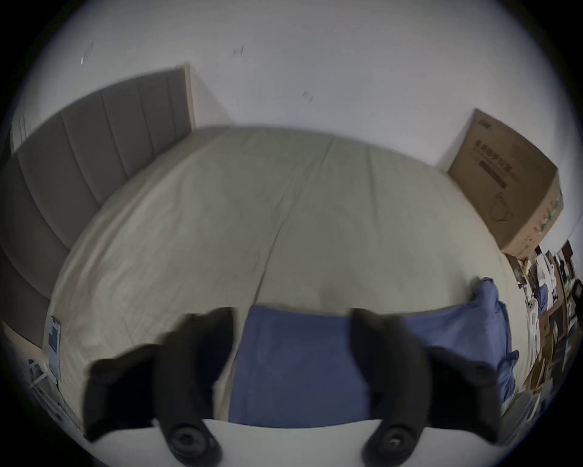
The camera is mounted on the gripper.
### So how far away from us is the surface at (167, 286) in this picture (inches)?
I'd say 8.2 in.

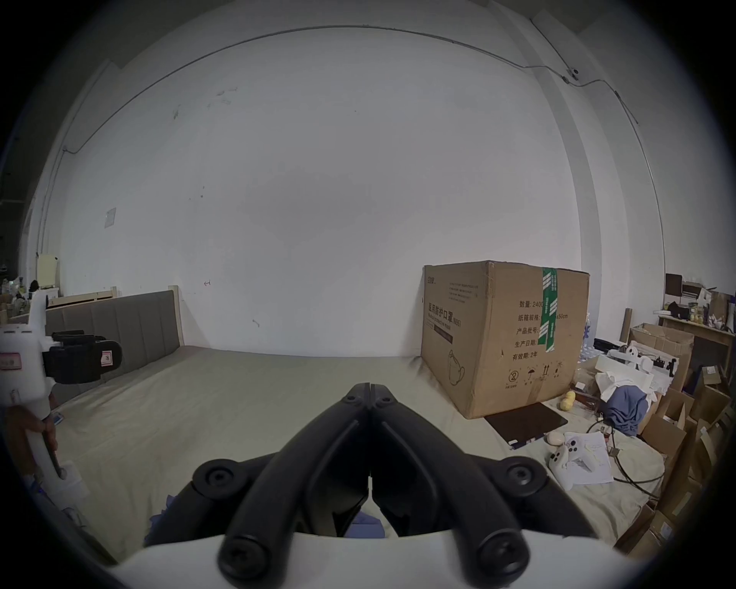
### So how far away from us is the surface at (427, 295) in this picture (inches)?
I'd say 42.7 in.

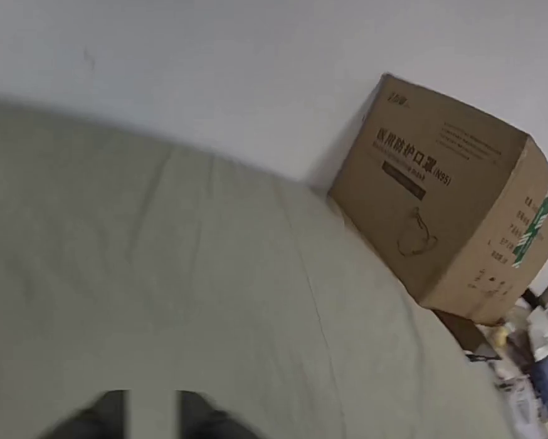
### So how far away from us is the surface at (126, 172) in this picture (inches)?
I'd say 26.5 in.

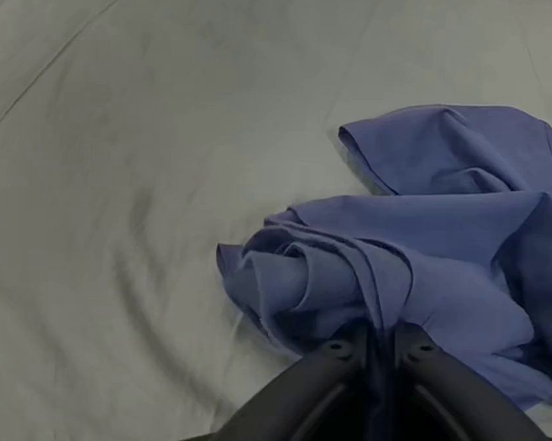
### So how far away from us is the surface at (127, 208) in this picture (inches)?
I'd say 9.0 in.

